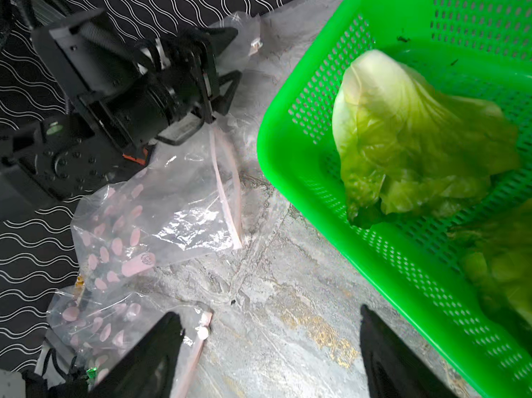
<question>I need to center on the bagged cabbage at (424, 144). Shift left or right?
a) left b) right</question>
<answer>b)</answer>
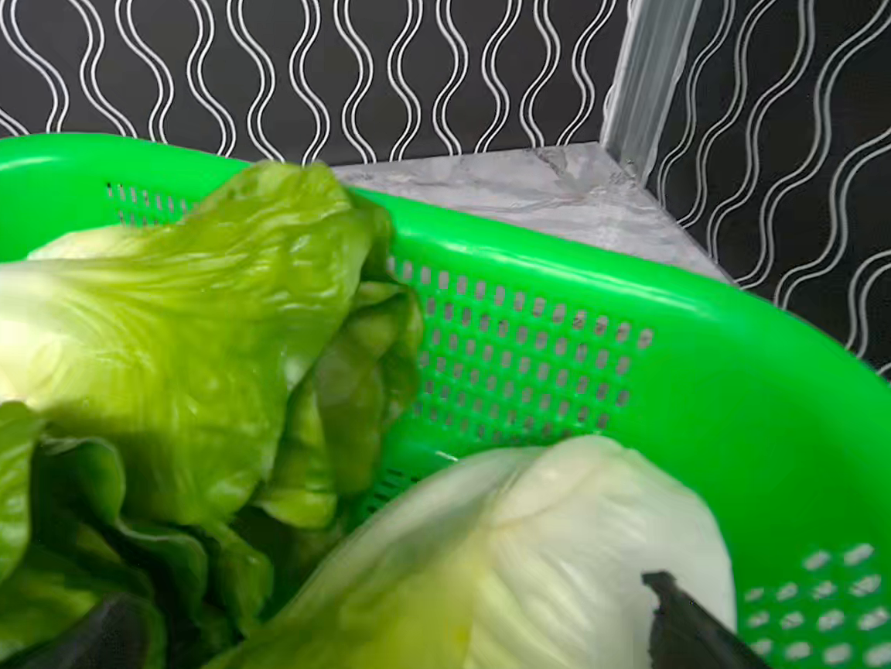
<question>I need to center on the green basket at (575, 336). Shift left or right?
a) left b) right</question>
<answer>b)</answer>
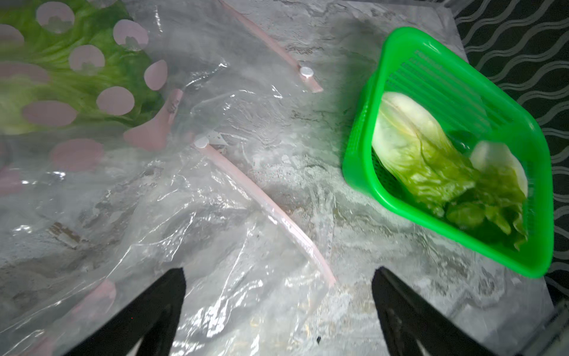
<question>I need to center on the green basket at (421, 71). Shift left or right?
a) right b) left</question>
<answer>a)</answer>
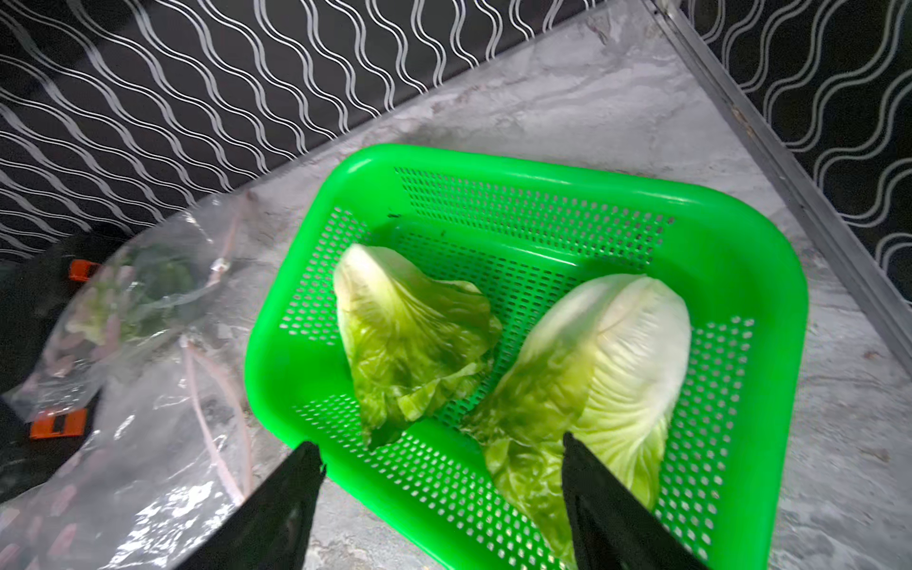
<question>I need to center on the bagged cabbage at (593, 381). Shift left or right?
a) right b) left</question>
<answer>a)</answer>
